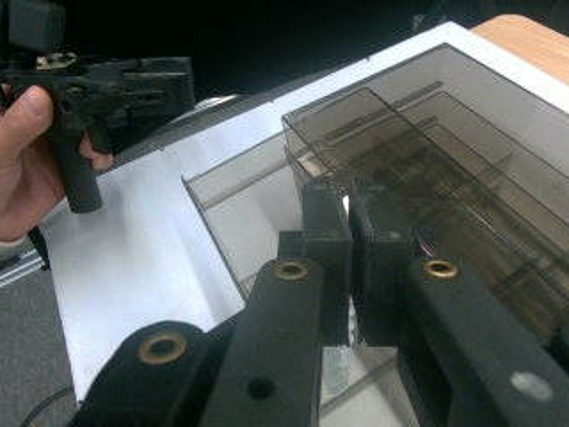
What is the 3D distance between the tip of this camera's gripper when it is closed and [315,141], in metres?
0.14

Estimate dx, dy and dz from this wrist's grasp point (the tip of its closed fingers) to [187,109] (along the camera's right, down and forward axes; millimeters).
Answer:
(-82, -76, 152)

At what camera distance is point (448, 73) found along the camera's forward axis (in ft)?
0.91

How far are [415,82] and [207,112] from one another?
1.25 m

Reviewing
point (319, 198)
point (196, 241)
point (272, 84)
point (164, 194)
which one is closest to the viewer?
point (319, 198)

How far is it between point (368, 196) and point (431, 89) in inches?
9.02

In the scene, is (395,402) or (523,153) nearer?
(395,402)

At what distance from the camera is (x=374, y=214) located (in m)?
0.09

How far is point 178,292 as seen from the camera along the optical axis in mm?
301

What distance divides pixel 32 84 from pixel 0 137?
1.50 inches

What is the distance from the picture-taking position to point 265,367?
0.173 feet

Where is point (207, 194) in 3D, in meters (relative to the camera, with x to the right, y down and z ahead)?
(-0.048, -0.012, 0.247)

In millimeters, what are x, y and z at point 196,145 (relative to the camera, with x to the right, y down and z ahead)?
(-87, -69, 396)

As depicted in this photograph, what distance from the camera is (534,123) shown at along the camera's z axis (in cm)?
23.4

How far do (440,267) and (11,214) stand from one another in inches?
12.30

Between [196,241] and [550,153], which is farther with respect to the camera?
[196,241]

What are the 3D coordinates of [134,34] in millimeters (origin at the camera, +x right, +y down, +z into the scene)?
(-447, -536, 1189)

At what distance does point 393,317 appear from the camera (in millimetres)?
80

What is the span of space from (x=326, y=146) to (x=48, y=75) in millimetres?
174

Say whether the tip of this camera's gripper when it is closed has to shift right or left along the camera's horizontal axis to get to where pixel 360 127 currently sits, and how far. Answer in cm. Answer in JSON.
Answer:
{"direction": "right", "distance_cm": 3.6}

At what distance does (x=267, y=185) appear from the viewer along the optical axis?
0.879ft

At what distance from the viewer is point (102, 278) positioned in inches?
12.67

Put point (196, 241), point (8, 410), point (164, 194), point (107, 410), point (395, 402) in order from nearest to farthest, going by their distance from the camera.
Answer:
point (107, 410) < point (395, 402) < point (196, 241) < point (164, 194) < point (8, 410)

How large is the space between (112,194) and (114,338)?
143 millimetres

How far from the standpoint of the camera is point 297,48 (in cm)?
141.4

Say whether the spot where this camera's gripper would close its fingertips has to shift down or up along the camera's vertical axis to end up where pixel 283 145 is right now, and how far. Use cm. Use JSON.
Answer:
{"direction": "up", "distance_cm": 5.1}

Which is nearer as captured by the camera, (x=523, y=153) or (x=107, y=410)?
(x=107, y=410)
